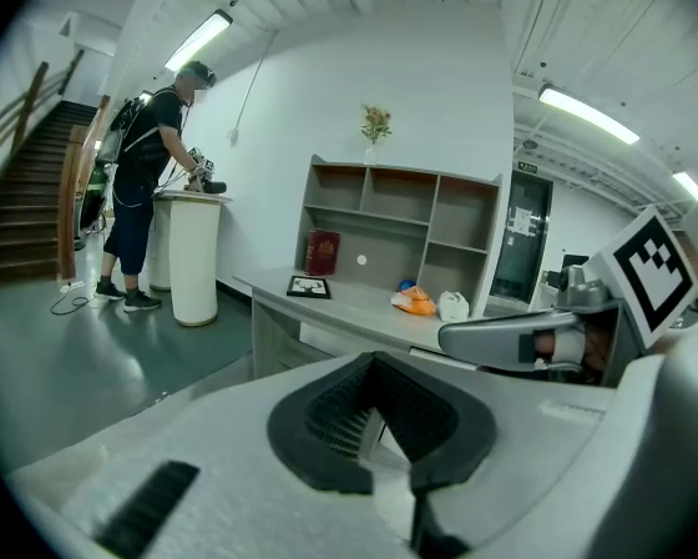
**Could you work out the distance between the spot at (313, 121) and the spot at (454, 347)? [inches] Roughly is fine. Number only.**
52

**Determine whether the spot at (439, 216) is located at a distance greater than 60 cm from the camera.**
yes

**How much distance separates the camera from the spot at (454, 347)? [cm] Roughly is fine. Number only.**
12

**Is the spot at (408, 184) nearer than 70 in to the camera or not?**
yes

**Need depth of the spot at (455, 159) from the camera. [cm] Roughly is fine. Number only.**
68

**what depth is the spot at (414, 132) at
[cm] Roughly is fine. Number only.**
72

